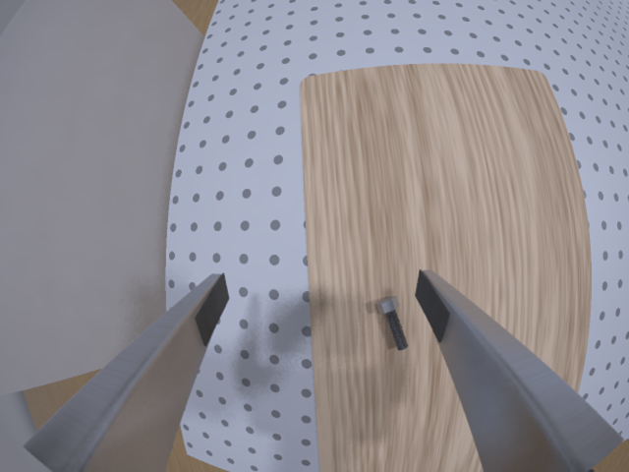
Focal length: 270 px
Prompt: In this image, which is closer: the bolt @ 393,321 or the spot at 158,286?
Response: The nearer one is the bolt @ 393,321.

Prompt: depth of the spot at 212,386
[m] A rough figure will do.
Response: It's roughly 0.20 m from the lens.

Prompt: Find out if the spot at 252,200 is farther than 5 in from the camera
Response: Yes.

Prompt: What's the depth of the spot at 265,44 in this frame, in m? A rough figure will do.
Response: Somewhere near 0.22 m.

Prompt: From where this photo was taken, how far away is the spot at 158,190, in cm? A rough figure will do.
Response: Roughly 56 cm from the viewpoint.

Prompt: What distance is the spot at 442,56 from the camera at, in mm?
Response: About 176 mm.

